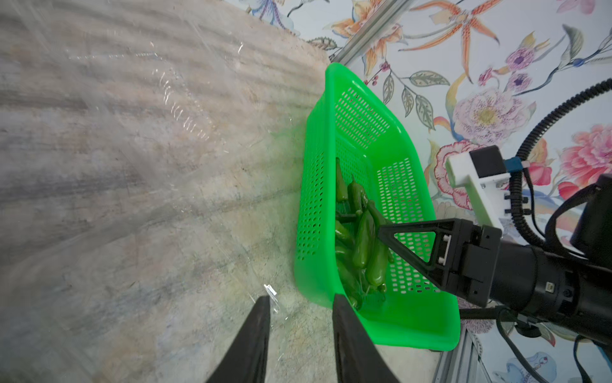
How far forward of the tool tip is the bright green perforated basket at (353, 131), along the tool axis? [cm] 39 centimetres.
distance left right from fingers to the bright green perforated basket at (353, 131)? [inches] Right: 4 inches.
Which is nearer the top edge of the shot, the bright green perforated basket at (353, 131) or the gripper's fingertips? The bright green perforated basket at (353, 131).
